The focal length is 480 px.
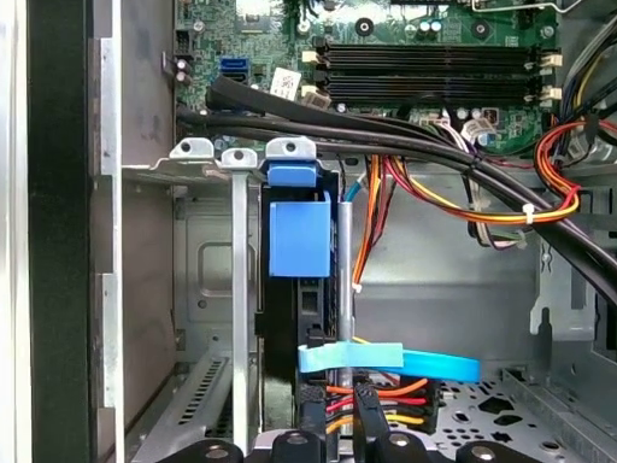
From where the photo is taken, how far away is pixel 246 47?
0.299 meters

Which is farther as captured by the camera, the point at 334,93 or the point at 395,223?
the point at 395,223

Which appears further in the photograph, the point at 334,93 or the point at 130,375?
the point at 334,93

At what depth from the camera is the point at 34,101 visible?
0.478 feet

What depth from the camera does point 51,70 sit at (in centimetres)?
14.6

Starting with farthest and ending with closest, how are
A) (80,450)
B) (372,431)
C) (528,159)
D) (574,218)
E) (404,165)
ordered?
(528,159)
(574,218)
(404,165)
(80,450)
(372,431)

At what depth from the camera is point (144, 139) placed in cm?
24.6

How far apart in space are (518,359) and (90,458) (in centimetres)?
27.8

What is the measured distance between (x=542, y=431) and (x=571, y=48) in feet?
0.789

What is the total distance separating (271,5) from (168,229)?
0.157 m

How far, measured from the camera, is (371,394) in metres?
0.143

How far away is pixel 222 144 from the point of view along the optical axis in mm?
297

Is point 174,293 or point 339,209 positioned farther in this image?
point 174,293

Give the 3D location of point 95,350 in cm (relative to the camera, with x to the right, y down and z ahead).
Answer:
(-6.9, 3.8, 15.5)

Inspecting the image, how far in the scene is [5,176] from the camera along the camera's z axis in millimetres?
320

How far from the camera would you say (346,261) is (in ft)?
0.583

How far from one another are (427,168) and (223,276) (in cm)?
15.6

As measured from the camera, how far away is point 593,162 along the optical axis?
281mm

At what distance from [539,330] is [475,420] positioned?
0.205 ft

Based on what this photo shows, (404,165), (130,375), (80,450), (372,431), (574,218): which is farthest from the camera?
(574,218)

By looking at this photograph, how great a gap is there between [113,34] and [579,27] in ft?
0.987

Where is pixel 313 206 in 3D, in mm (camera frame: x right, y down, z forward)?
(2, -9, 166)

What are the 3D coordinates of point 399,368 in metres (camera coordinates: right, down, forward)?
(0.030, 0.046, 0.160)
